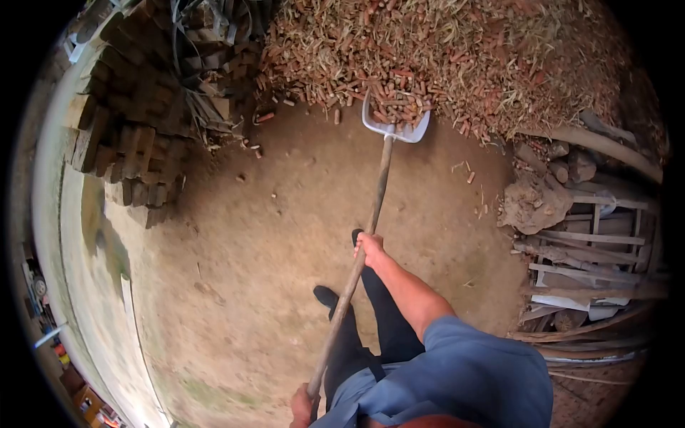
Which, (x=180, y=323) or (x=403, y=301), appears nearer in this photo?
(x=403, y=301)

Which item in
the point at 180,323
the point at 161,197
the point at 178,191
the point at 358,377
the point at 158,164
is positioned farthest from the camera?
the point at 180,323

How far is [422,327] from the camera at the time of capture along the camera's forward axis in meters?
0.379

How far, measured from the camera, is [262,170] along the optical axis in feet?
3.823

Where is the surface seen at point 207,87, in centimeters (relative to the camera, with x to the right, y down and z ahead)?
(-60.1, -56.1, 70.3)

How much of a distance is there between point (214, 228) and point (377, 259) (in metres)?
1.041

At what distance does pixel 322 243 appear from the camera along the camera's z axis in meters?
1.193

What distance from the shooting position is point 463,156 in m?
1.240

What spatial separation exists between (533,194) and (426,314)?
117.7cm

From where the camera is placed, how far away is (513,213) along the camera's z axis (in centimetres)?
111.7

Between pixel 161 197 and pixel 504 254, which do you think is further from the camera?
pixel 504 254

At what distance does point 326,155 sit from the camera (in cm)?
119.1

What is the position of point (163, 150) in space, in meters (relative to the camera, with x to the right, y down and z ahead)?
(-0.926, -0.333, 0.802)

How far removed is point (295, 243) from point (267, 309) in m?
0.465

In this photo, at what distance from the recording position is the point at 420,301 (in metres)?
0.424

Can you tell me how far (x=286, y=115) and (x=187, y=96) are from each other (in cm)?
58.3

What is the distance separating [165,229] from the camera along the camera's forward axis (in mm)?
1063

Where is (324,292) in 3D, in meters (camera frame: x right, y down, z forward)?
(-0.114, 0.455, 1.229)

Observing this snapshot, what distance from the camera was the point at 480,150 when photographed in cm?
123.3

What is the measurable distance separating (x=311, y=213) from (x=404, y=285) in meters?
0.801

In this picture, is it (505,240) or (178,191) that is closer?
(178,191)

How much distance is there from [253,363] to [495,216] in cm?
212.7

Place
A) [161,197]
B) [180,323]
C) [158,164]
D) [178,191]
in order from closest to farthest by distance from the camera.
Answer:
[158,164], [161,197], [178,191], [180,323]
